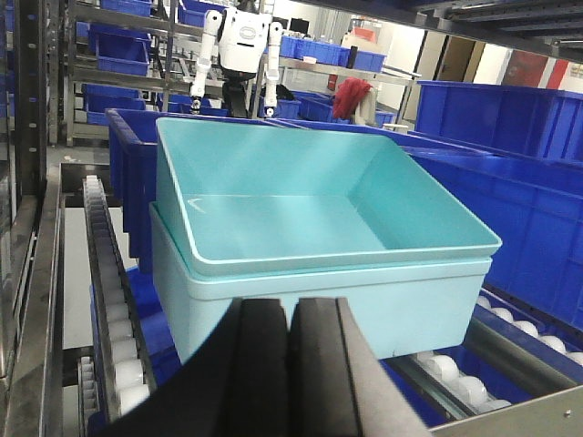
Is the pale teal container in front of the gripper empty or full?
It looks empty

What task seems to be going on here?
Handling bins on a roller conveyor

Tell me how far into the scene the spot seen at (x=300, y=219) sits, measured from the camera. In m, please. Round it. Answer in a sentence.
The scene depth at the spot seen at (x=300, y=219) is 0.56 m.

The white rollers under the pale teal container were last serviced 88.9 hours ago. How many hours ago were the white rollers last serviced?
The white rollers were last serviced 88.9 hours ago.

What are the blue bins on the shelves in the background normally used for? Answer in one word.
Storage

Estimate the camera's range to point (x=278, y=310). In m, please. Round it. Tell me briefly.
Along the camera's viewing axis, point (x=278, y=310) is 0.11 m out.

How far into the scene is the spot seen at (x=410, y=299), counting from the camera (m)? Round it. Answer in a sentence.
The spot seen at (x=410, y=299) is at a depth of 0.42 m.

